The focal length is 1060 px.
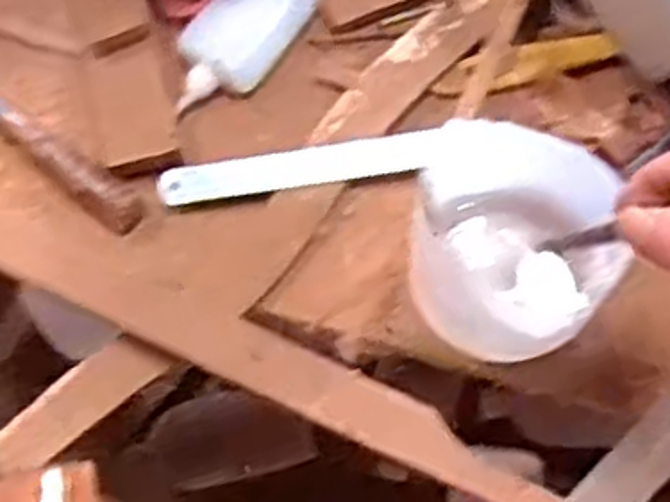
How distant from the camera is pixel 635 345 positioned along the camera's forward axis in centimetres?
53.8

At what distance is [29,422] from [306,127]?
0.705 feet

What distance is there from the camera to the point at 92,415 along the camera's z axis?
531mm

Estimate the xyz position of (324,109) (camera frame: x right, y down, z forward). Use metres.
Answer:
(-0.006, -0.078, 0.588)

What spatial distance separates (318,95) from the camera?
0.588 m

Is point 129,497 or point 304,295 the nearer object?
point 304,295

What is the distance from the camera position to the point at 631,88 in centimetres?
58.3

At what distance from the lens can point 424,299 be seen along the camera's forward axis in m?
0.541

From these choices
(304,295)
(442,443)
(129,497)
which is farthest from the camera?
(129,497)

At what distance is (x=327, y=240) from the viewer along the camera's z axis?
0.566 m

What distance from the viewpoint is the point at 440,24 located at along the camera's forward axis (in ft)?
1.931

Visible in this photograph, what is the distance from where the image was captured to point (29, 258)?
1.757 feet

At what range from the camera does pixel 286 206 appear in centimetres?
56.2

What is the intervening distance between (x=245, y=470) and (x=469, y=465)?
0.728 m

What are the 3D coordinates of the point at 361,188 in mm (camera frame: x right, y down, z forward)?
(14, -33, 569)

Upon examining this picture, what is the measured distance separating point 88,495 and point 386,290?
24.2 centimetres

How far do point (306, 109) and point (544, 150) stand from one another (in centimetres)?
14.1

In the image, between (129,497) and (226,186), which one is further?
(129,497)

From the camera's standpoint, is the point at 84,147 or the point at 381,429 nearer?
the point at 381,429

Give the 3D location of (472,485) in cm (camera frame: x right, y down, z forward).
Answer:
(6.3, 10.7, 49.0)

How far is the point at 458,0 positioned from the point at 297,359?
22.5cm

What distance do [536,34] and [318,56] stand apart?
0.123 metres

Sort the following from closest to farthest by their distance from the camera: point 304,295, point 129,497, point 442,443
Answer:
1. point 442,443
2. point 304,295
3. point 129,497
